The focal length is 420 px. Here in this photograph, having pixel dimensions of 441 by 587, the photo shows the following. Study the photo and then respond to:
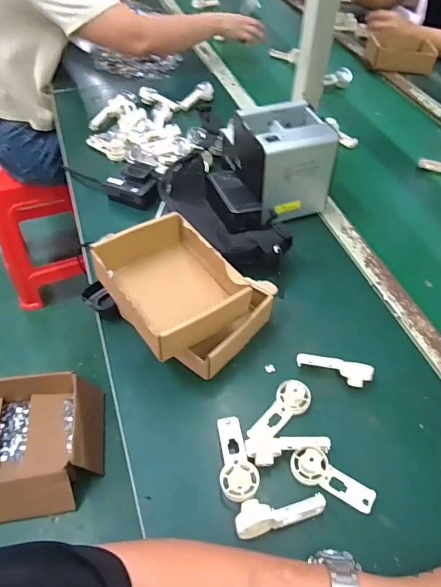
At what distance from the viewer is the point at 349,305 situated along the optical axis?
0.62 metres

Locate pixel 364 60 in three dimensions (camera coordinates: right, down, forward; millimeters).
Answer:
(418, -669, 1223)

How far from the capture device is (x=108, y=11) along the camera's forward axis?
3.144 feet

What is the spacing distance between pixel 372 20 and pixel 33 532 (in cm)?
170.1

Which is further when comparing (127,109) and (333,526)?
(127,109)

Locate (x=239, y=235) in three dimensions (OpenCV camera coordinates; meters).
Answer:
(0.031, -0.085, 0.634)

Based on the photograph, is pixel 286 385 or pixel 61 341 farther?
pixel 61 341

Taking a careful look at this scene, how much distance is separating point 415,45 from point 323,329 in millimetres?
1024

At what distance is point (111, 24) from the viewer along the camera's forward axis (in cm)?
97.1

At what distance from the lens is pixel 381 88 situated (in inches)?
44.05

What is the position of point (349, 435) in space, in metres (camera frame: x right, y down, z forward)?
(0.153, 0.168, 0.480)

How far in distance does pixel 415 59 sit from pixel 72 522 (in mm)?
1520

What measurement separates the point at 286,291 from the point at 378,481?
11.34 inches

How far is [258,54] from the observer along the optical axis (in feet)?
4.02

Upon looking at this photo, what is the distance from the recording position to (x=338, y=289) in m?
0.64

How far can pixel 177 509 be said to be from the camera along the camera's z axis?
0.44 metres

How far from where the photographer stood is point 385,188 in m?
0.84

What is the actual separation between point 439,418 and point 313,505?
196 millimetres

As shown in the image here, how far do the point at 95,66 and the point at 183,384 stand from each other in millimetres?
975

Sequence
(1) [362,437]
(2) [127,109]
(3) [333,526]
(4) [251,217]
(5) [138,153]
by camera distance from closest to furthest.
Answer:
(3) [333,526]
(1) [362,437]
(4) [251,217]
(5) [138,153]
(2) [127,109]

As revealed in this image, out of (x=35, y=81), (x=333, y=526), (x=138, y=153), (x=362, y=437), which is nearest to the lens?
(x=333, y=526)

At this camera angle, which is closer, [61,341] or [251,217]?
[251,217]

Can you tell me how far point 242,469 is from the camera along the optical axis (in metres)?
0.44
